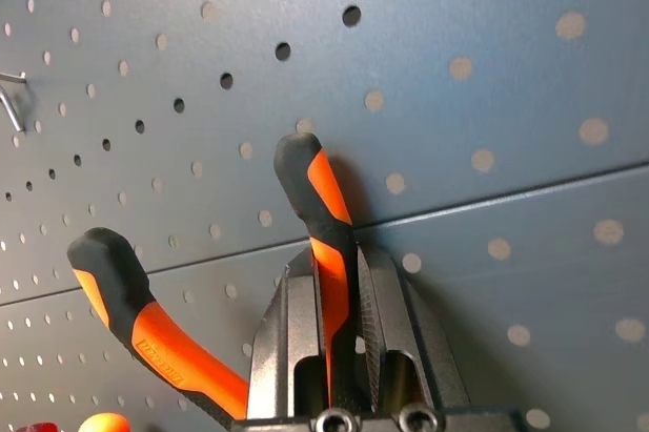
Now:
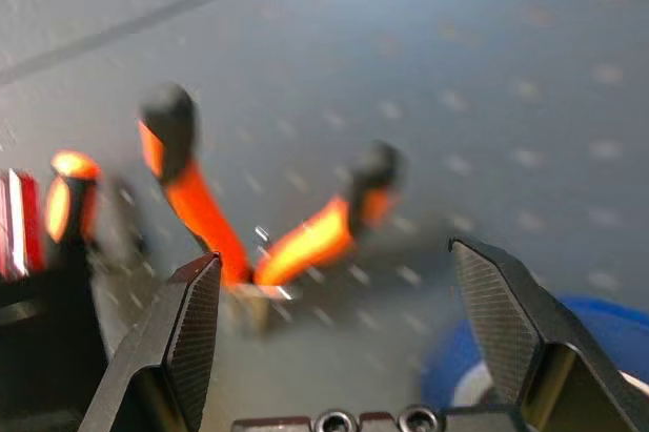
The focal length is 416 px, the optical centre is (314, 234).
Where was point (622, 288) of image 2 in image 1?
out of view
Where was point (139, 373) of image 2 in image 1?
on the gripper
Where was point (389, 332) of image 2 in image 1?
out of view
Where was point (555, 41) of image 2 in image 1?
out of view
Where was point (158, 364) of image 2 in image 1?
on the gripper
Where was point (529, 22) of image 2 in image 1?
out of view
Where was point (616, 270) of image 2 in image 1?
out of view
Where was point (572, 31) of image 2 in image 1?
out of view
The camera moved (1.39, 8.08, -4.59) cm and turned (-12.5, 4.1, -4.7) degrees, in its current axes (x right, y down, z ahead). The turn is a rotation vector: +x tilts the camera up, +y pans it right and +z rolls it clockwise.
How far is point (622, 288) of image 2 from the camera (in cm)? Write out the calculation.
Same point in image 1: out of view, so can't triangulate
Depth ≈ 17.3 cm
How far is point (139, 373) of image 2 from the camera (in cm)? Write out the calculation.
Same point in image 1: it moves with the camera, so can't triangulate
Depth ≈ 7.9 cm
